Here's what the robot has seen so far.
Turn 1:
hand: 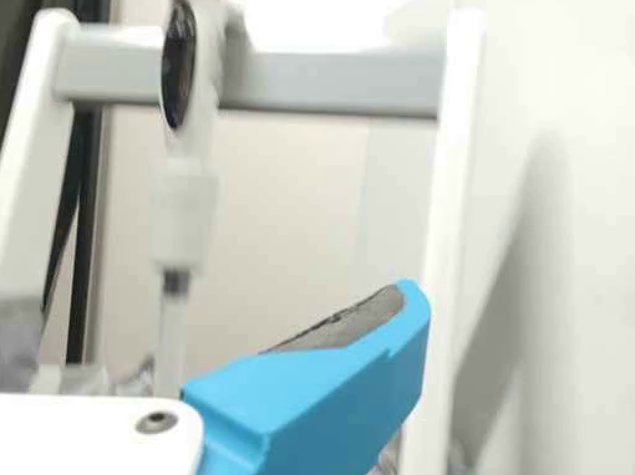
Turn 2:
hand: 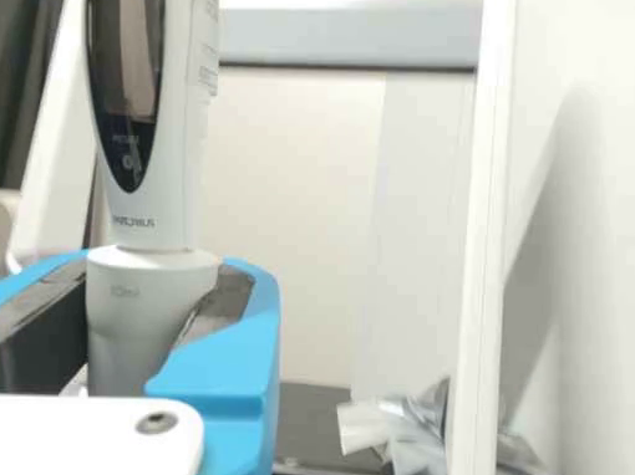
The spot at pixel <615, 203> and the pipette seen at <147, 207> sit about 0.285 meters from each other.
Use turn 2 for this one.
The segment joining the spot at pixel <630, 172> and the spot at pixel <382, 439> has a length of 0.210 meters.
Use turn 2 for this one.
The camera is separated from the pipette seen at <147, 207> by 0.110 meters.
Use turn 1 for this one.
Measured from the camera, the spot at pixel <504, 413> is 0.348 meters away.
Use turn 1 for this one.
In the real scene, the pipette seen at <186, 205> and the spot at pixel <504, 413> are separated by 0.237 meters, point to point.
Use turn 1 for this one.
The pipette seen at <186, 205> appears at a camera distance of 0.303 meters.
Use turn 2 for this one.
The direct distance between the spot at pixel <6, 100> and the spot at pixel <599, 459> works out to 1.148 meters.
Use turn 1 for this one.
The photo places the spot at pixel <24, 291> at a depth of 0.345 meters.
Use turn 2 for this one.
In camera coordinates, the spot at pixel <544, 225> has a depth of 0.357 meters.
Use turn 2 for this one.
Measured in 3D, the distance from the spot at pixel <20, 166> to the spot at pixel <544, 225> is 1.062 meters.
